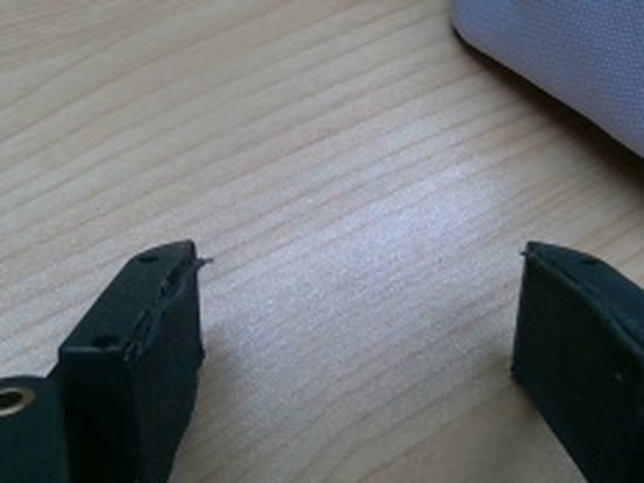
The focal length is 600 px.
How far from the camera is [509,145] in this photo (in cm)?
13.5

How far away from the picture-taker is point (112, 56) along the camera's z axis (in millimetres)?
147

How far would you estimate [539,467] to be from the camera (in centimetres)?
9.9

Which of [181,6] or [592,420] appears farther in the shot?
[181,6]

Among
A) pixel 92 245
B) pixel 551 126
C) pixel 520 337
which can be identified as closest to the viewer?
pixel 520 337

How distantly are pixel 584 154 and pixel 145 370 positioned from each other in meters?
0.108

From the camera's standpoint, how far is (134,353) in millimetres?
68

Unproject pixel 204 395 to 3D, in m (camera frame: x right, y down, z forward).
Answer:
(-0.021, 0.027, 0.104)

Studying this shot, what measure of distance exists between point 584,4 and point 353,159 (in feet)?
0.175

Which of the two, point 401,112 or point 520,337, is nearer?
point 520,337

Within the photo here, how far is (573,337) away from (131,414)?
55 mm

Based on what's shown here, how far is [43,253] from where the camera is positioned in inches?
4.63

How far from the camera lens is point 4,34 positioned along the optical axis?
151 millimetres

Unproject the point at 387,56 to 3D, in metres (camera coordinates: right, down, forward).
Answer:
(0.016, -0.045, 0.150)

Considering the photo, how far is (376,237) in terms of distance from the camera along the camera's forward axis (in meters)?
0.122

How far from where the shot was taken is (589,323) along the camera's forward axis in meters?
0.074

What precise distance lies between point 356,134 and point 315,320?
4.6 cm

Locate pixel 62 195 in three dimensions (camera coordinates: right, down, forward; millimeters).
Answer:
(-55, -10, 125)

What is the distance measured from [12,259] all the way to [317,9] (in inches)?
3.82

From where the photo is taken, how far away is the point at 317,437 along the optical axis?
10.1 cm

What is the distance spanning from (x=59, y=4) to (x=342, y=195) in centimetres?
9.6

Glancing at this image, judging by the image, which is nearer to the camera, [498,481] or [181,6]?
[498,481]

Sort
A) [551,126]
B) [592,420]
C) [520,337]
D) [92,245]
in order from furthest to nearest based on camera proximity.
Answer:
[551,126]
[92,245]
[520,337]
[592,420]
